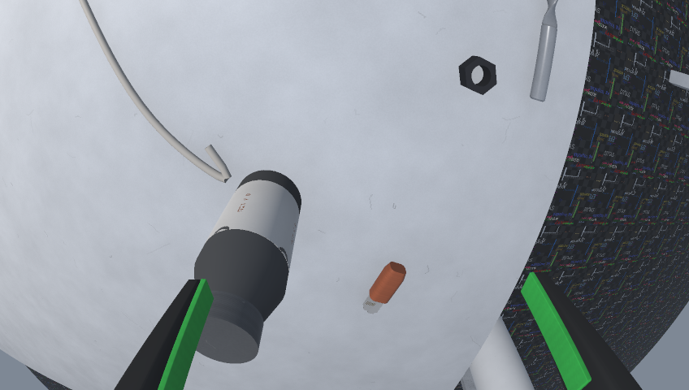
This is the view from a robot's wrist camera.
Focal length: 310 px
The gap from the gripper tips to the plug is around 14 cm.
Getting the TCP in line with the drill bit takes 11 cm right and 7 cm up.
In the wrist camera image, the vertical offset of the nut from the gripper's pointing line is 5 cm up.
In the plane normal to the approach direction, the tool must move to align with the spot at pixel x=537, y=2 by 11 cm right and 10 cm up.
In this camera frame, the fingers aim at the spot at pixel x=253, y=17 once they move up.
